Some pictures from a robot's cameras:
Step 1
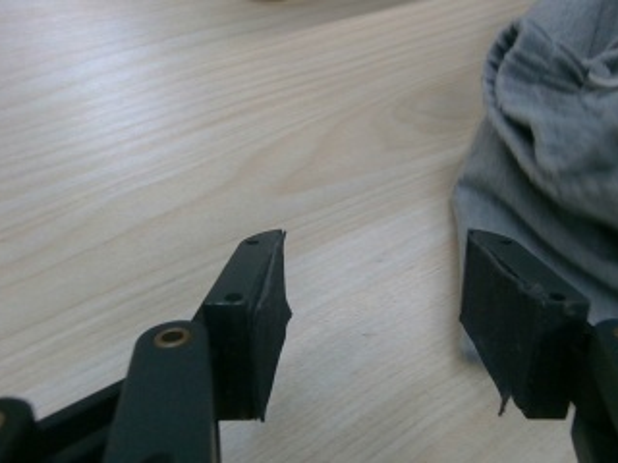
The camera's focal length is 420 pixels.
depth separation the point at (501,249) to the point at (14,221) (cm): 7.7
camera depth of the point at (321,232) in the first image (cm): 16.7
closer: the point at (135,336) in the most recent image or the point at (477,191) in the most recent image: point at (135,336) in the most recent image
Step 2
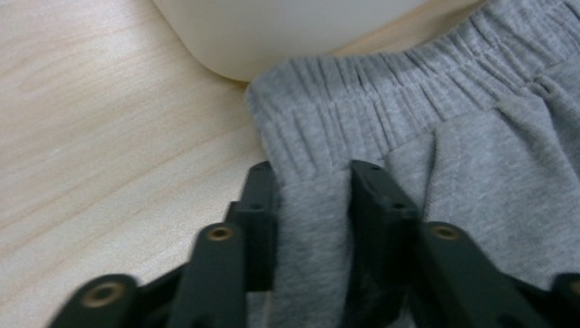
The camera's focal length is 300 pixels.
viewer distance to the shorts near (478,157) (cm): 10.1
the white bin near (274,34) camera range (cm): 10.9
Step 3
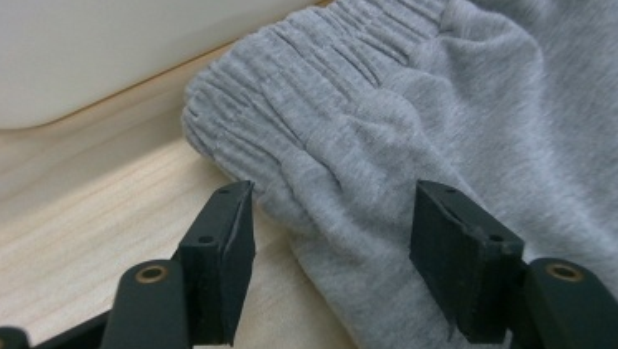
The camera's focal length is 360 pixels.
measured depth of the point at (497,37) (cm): 13.7
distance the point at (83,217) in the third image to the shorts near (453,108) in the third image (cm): 14.0
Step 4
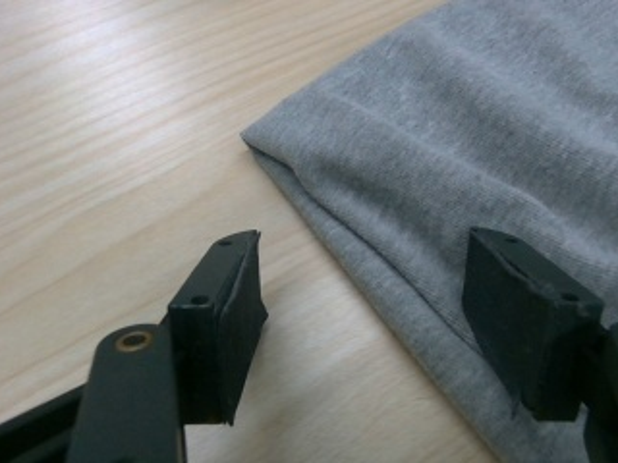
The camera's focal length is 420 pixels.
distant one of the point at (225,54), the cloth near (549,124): point at (225,54)
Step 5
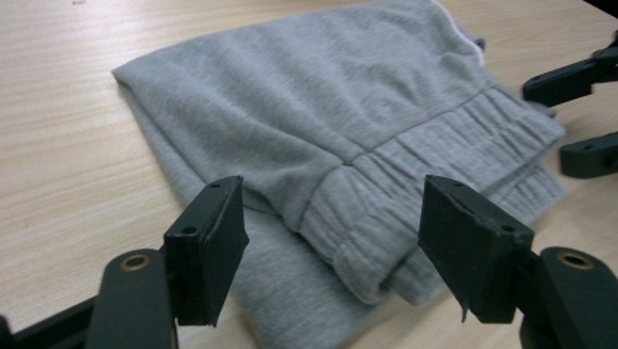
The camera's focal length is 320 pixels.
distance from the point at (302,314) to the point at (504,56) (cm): 31.7
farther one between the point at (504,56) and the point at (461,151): point at (504,56)
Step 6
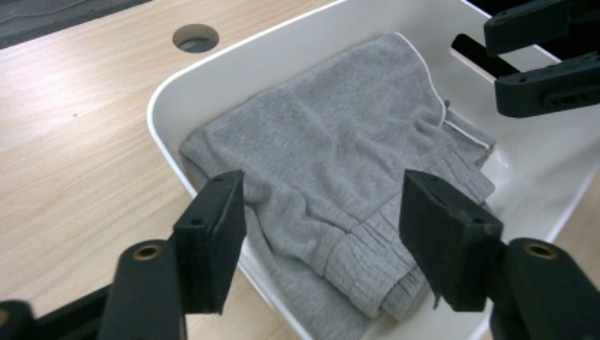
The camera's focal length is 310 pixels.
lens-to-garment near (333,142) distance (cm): 25.0
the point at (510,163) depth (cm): 28.8
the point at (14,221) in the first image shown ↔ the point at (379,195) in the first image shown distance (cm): 14.1
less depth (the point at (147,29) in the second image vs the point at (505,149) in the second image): point at (505,149) in the second image
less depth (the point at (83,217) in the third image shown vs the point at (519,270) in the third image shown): point at (519,270) in the third image shown
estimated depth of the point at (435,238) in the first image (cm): 16.7
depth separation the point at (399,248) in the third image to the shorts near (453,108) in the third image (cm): 2.8
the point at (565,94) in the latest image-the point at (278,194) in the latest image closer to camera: point at (565,94) in the latest image
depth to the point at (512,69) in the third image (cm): 12.9
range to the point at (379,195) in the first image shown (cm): 17.8
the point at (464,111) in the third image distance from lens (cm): 12.5
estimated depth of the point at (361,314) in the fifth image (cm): 12.0
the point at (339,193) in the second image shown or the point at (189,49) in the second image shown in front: point at (339,193) in the second image shown
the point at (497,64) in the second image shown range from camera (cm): 12.8
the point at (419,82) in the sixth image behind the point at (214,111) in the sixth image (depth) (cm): 5.2
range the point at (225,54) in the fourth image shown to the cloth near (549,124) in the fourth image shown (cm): 12.3
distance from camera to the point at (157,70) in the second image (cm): 13.2
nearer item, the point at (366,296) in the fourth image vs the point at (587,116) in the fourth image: point at (366,296) in the fourth image
